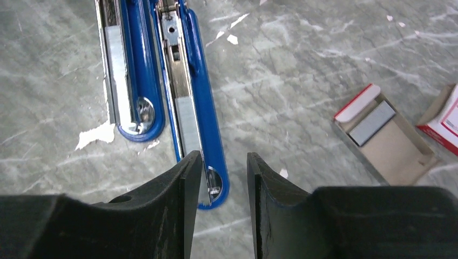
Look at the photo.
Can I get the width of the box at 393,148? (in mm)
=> roughly 42 millimeters
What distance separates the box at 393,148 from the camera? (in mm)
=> roughly 182 millimeters
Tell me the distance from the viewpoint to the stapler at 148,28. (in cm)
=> roughly 17.6 centimeters
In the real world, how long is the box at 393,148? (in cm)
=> roughly 8.1 centimeters
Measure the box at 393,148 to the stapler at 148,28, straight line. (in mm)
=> roughly 210 millimeters
